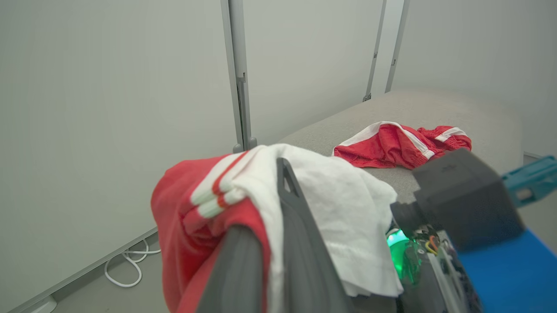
Prompt: How far off is the spot at pixel (371, 128) from whoever took this picture?
A. 518 millimeters
B. 1499 millimeters
C. 1052 millimeters
D. 738 millimeters
Response: A

Prompt: From where this photo was taken, how far away is the spot at pixel (82, 155)?
A. 242 millimeters
B. 491 millimeters
C. 119 millimeters
Response: B

Prompt: How far does the camera sit from the spot at pixel (447, 189)?
A. 156 millimeters
B. 79 millimeters
Response: B

